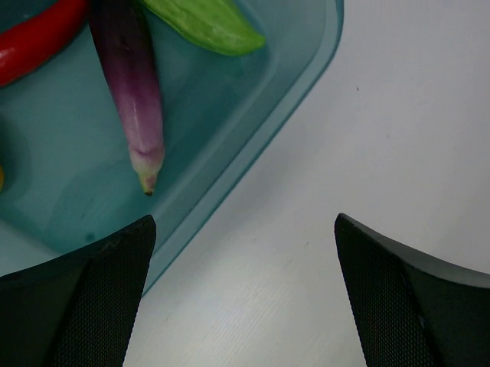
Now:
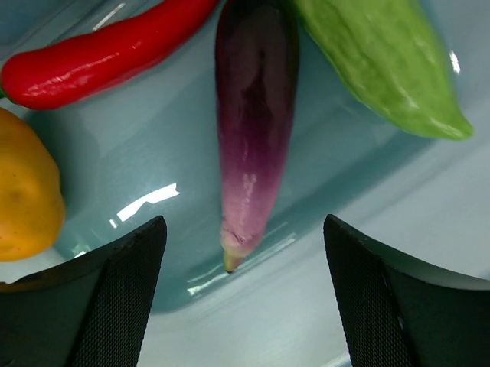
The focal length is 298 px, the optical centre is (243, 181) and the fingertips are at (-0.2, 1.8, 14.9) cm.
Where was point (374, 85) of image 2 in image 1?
[195, 25]
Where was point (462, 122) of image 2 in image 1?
[256, 35]
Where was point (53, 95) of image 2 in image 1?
out of view
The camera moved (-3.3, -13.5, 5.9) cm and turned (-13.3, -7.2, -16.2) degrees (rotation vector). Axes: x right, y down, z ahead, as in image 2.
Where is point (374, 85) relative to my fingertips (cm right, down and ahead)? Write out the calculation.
In image 1: (195, 25)
Lens distortion: small
With the camera's turn undone = (195, 25) rotated by (13.3, 7.2, 16.2) degrees = (291, -79)
Parallax in y = -79 - 85 = -164 px
Pixels from centre = -79 - 181 = -260 px
Depth = (focal length · move down - pixels from centre · move ahead) / parallax = (298 · (-13.5) - (-260) · 5.9) / (-164) = (-4023 - (-1534)) / (-164) = -2489 / (-164) = 15.2 cm
Right of the camera = (x - centre x) · depth / focal length = (374 - 243) · 15.2 / 298 = 6.7 cm
Down from the camera = (y - centre y) · depth / focal length = (85 - 181) · 15.2 / 298 = -4.9 cm
From the fingertips = (right, down, depth) - fingertips = (6.7, -4.9, 15.2) - (-0.2, 1.8, 14.9) = (6.9, -6.7, 0.3) cm
Would closing now pinch that exact spot? no
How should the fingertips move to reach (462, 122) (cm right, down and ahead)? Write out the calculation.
In image 1: (256, 35)
Lens distortion: small
With the camera's turn undone = (256, 35) rotated by (13.3, 7.2, 16.2) degrees = (358, -50)
Parallax in y = -50 - 122 = -172 px
Pixels from centre = -50 - 181 = -231 px
Depth = (focal length · move down - pixels from centre · move ahead) / parallax = (298 · (-13.5) - (-231) · 5.9) / (-172) = (-4023 - (-1362.9)) / (-172) = -2660.1 / (-172) = 15.5 cm
Right of the camera ≈ 11.7 cm
Down from the camera ≈ -3.1 cm
From the fingertips = (right, down, depth) - fingertips = (11.7, -3.1, 15.5) - (-0.2, 1.8, 14.9) = (11.9, -4.9, 0.6) cm
Would closing now pinch that exact spot? no
